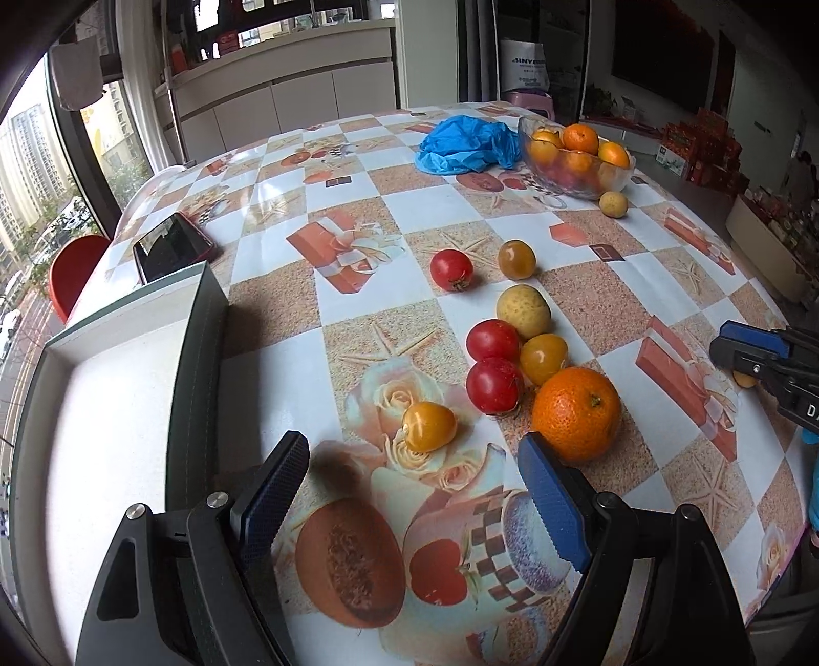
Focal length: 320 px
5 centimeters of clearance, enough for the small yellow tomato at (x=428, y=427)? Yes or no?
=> Yes.
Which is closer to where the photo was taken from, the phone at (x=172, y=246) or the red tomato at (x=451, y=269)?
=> red tomato
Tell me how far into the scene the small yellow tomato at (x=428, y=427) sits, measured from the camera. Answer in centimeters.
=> 11
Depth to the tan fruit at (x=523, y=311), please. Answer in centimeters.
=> 14
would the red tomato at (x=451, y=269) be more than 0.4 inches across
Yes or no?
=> Yes.
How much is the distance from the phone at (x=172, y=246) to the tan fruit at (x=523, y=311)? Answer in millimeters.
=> 306
